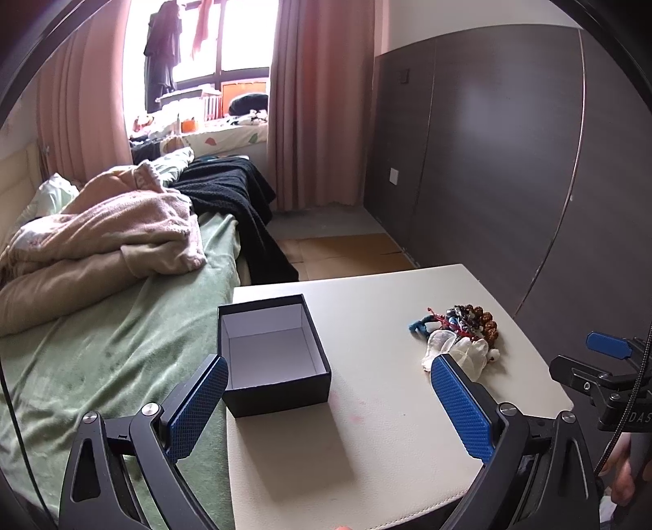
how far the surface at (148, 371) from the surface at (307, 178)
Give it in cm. Around 152.8cm.
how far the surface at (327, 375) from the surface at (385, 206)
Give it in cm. Around 143.0cm.
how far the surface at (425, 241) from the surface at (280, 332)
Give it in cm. Around 99.8cm.
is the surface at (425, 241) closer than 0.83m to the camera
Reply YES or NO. NO.
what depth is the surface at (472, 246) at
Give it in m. Around 0.815m.
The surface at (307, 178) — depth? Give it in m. Around 1.544m.
